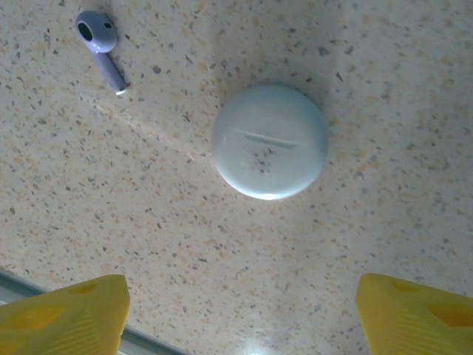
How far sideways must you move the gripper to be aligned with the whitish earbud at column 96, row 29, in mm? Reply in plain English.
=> I need to move sideways to line up with the whitish earbud at column 96, row 29, and the move is 57 mm left.
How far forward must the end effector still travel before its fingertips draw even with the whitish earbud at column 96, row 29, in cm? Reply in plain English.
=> The forward distance from the fingertips along the approach axis to the whitish earbud at column 96, row 29 is 5.8 cm.
